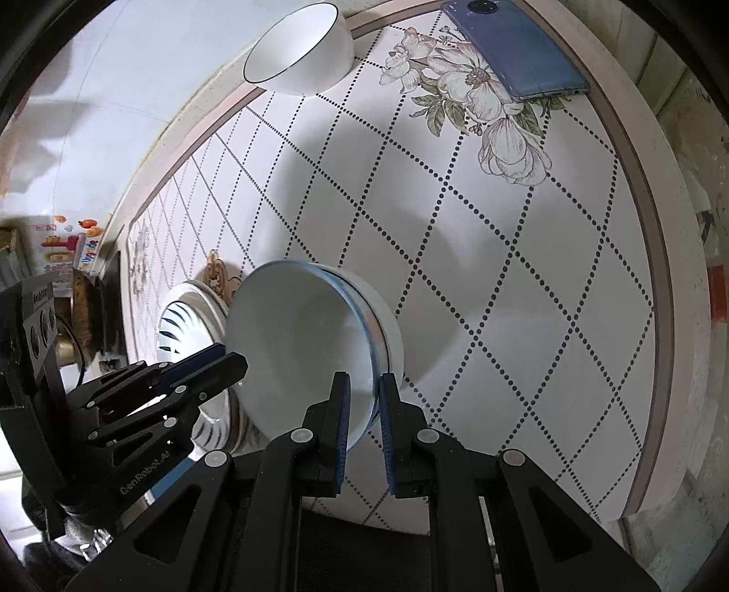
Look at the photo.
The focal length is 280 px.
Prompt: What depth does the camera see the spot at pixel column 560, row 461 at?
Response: 14.4 cm

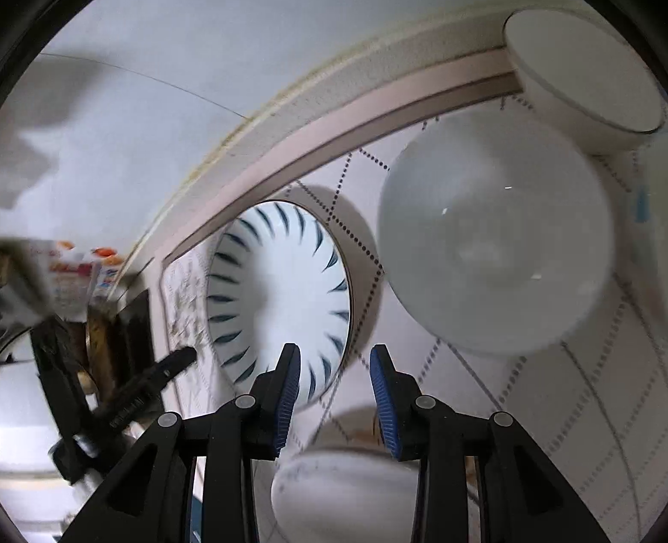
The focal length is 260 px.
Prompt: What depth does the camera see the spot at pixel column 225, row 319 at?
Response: 26.6 cm

